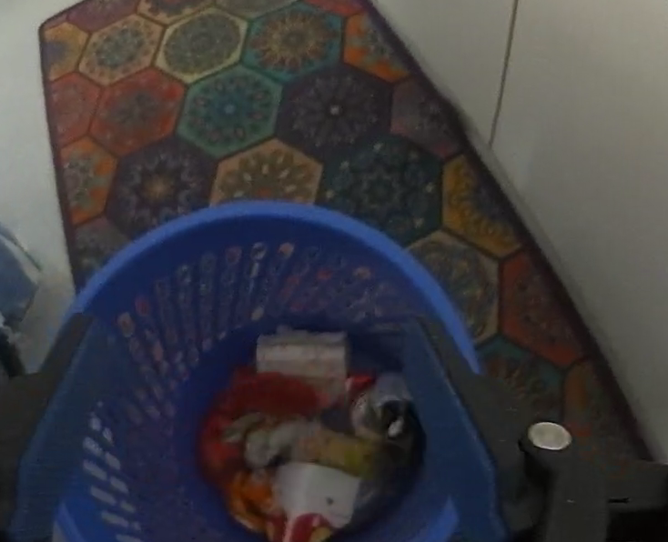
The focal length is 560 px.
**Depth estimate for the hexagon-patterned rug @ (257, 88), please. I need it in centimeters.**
67 centimeters

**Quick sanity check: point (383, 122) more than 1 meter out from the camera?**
no

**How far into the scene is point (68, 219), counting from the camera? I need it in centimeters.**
64 centimeters

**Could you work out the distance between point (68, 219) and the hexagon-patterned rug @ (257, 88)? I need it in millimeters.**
289 millimeters

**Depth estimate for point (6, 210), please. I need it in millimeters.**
655 millimeters

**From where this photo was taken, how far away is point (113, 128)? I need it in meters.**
0.68 meters

